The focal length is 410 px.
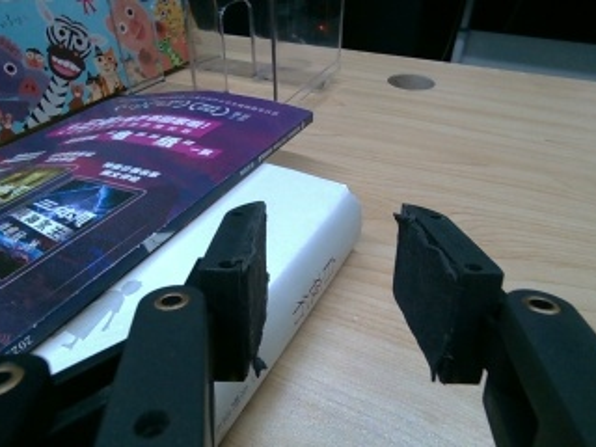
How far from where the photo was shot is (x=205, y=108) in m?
0.26

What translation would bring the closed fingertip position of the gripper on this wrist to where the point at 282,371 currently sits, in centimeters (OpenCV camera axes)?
(-1.6, 5.5, 5.5)

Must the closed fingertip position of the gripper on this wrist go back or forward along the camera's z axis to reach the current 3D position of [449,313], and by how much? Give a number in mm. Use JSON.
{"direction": "back", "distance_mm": 36}

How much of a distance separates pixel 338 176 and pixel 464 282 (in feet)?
0.71

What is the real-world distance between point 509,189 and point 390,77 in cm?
22.4

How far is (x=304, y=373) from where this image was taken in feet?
0.55

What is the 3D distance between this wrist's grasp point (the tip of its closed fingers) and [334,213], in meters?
0.08

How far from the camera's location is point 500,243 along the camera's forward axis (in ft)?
0.75

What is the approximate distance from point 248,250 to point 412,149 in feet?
0.85

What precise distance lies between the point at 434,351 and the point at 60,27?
400 mm

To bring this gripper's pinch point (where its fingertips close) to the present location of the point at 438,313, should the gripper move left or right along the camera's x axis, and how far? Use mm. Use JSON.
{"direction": "right", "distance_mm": 19}

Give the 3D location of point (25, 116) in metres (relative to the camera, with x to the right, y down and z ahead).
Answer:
(-0.222, -0.087, 0.327)

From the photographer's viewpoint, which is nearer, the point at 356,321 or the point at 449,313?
the point at 449,313

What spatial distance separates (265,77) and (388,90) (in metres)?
0.13

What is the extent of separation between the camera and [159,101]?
0.932 feet

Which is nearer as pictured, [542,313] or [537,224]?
[542,313]

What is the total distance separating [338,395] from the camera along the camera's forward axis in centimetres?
15.8

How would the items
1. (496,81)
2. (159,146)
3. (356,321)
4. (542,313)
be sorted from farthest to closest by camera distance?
(496,81) → (159,146) → (356,321) → (542,313)

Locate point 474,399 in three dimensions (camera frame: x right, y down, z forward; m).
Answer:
(0.069, 0.069, 0.157)

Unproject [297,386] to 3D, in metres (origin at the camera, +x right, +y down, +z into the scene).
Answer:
(0.000, 0.065, 0.162)

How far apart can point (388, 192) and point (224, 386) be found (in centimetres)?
18.6

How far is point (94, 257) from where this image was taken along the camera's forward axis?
0.499 ft

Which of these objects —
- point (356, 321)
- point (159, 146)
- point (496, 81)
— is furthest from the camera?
point (496, 81)

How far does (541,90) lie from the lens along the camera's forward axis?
0.41 metres

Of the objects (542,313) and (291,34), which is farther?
(291,34)

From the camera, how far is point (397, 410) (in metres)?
0.15

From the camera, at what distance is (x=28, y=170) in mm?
210
